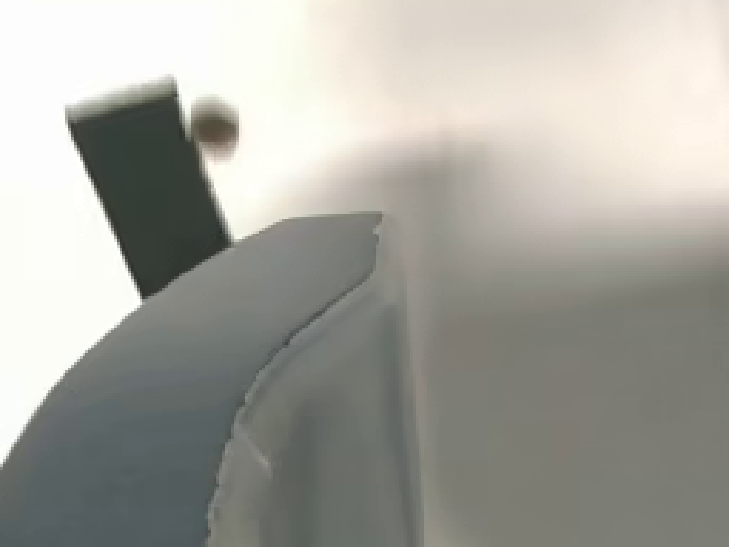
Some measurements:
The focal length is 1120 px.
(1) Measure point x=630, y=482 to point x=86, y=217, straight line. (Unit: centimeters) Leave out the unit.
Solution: 11.7
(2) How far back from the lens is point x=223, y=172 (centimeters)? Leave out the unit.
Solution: 19.5
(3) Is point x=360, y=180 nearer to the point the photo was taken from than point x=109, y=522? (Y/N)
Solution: N
